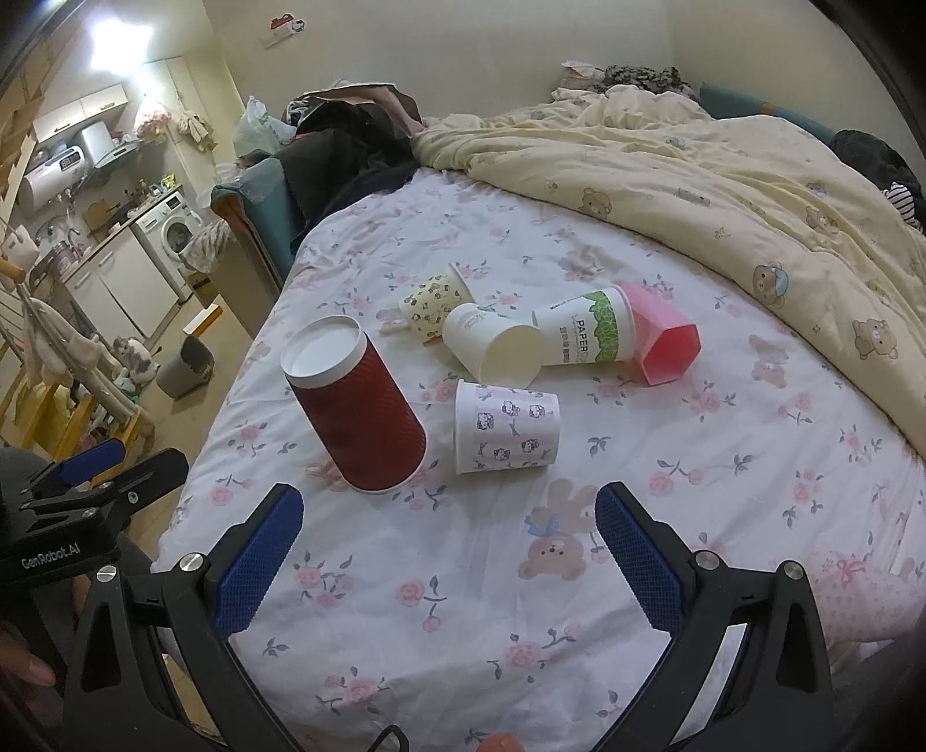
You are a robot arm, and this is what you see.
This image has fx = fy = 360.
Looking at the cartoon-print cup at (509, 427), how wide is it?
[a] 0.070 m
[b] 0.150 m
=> a
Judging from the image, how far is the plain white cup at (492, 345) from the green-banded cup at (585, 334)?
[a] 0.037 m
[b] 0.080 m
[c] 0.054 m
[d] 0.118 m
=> b
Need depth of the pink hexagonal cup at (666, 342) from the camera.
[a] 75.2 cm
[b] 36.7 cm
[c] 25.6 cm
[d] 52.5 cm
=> c
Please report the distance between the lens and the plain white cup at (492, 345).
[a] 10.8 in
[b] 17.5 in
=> a
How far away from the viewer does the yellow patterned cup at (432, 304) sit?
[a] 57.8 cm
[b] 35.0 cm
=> b
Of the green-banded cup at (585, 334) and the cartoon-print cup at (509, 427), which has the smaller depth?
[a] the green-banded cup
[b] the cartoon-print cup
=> b
